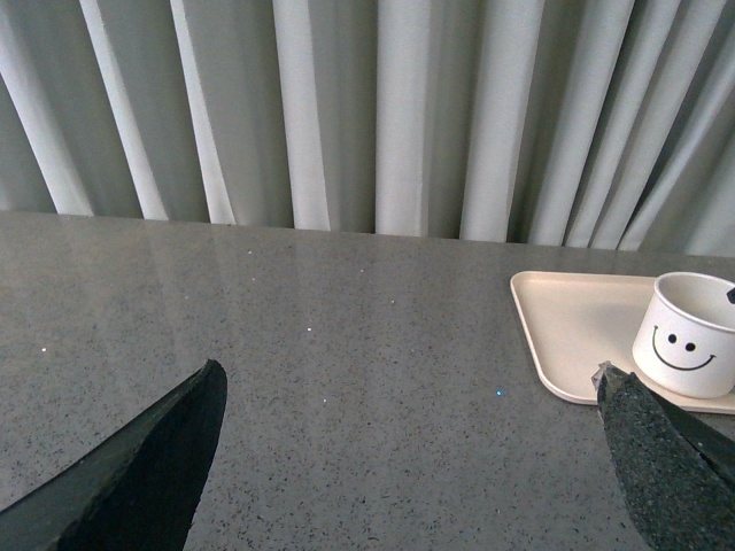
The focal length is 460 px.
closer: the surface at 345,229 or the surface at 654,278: the surface at 654,278
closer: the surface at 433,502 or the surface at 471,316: the surface at 433,502
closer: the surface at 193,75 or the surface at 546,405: the surface at 546,405
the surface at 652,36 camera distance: 50.3 centimeters
